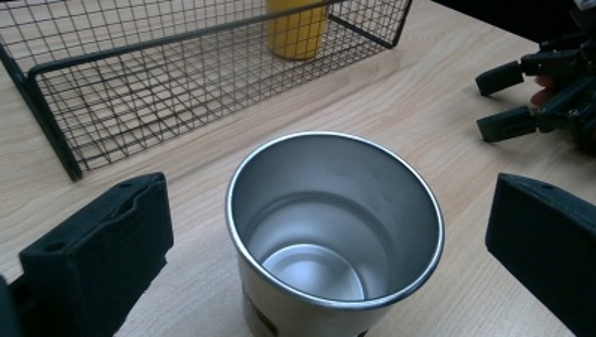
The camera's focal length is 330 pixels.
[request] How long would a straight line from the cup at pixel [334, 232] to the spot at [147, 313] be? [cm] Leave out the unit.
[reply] 10.6
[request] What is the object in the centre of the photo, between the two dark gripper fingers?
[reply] It is an empty, silver-coloured metal cup.
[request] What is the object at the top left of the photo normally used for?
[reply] Holding and storing items
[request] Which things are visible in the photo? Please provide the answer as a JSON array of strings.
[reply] ["silver metal cup", "black wire mesh basket", "yellow cylindrical object", "dark gripper fingers", "black robotic gripper at the right", "light wood-grain table"]
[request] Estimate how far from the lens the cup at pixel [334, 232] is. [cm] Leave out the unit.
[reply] 18.0
